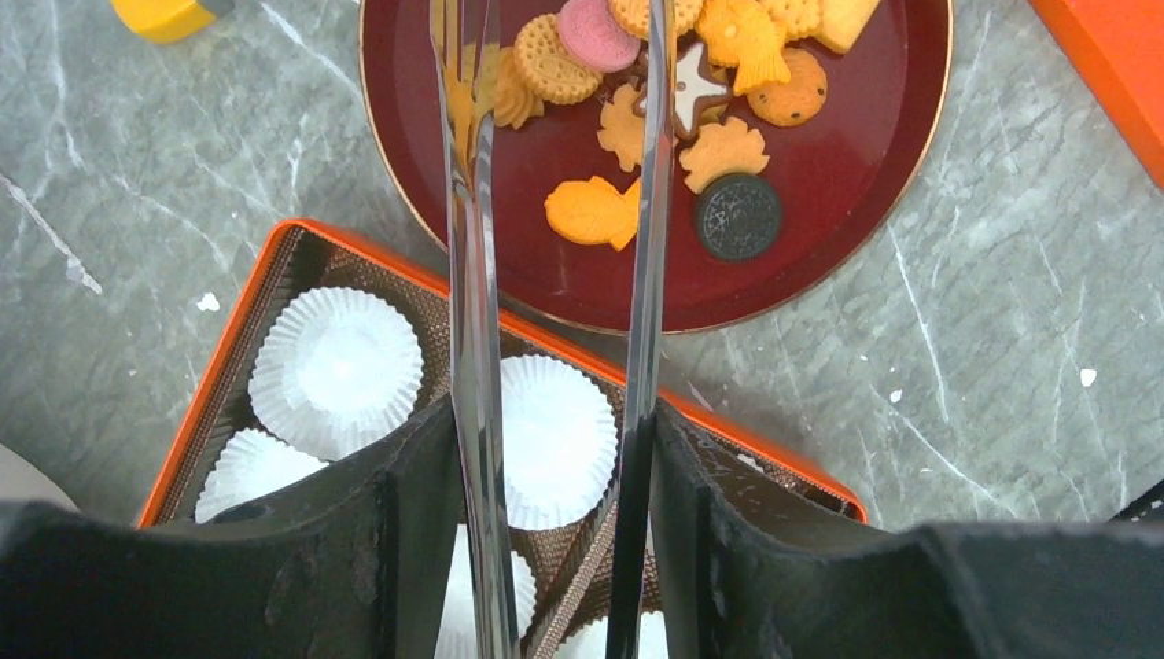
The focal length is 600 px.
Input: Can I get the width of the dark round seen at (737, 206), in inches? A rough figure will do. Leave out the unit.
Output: 2
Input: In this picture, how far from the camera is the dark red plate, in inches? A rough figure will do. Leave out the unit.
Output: 13
